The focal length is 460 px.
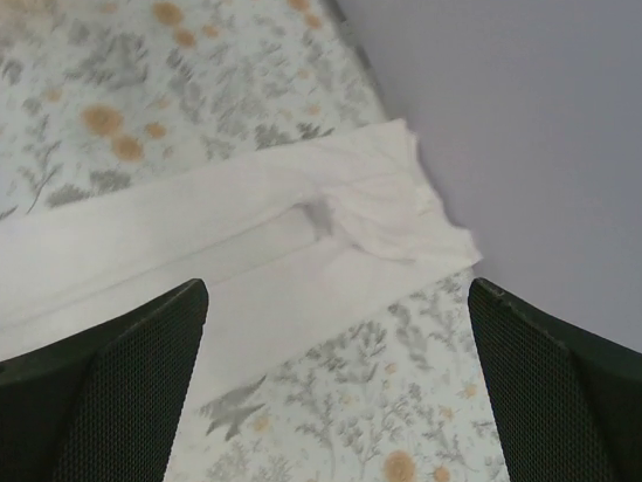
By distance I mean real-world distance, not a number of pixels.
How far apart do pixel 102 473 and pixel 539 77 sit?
0.53 metres

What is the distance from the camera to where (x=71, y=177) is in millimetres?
453

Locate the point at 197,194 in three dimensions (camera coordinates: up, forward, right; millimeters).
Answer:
(50, 496, -132)

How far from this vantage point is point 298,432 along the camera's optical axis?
458mm

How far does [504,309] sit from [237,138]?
46.6 centimetres

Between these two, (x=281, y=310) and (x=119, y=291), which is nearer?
(x=119, y=291)

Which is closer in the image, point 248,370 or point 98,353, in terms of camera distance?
point 98,353

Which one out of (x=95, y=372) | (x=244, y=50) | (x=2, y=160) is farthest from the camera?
(x=244, y=50)

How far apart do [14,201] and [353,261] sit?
1.132 ft

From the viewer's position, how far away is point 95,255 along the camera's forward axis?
43.8 cm

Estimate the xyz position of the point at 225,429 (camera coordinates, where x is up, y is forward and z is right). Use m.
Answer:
(-0.175, 0.433, -0.089)

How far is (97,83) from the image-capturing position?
49.3 centimetres

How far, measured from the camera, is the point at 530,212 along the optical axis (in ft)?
1.80

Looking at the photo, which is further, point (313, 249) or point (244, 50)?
point (244, 50)

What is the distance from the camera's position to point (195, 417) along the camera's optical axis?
427 millimetres

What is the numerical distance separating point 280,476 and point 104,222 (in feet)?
0.97

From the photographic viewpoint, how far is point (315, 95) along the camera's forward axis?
0.60 meters

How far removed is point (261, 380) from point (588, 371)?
1.361ft

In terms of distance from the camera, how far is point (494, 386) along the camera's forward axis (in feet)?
0.41

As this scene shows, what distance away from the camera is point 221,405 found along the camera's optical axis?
439 millimetres

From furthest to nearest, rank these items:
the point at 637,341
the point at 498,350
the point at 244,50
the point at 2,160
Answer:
the point at 244,50
the point at 637,341
the point at 2,160
the point at 498,350

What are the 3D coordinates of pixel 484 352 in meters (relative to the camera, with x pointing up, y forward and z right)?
(-0.033, 0.133, 0.048)

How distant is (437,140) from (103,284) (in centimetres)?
45.8
